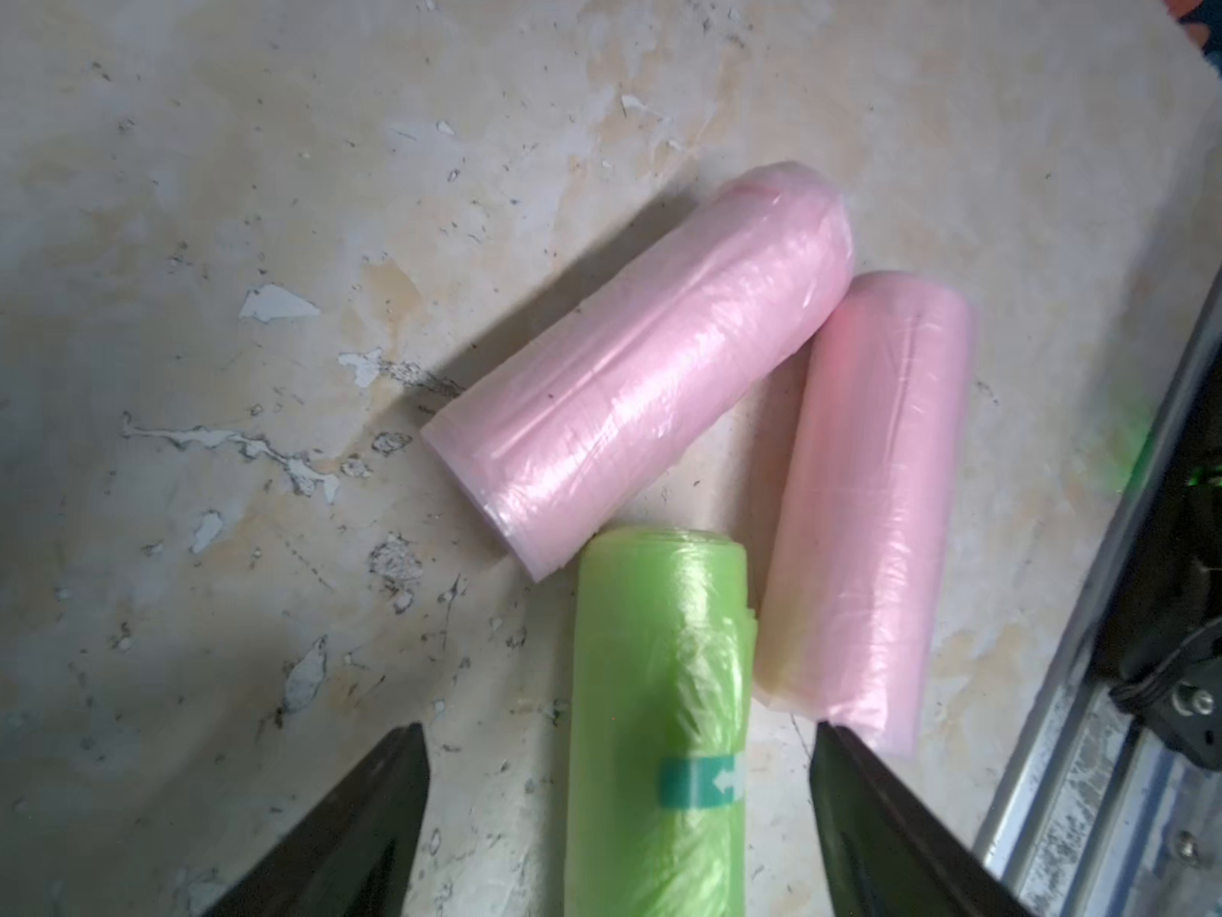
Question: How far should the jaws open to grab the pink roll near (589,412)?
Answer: around 4.7 cm

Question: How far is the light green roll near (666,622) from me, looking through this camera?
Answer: around 12.8 cm

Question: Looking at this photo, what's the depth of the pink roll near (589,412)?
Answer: around 12.8 cm

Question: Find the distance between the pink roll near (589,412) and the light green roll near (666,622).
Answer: around 5.3 cm

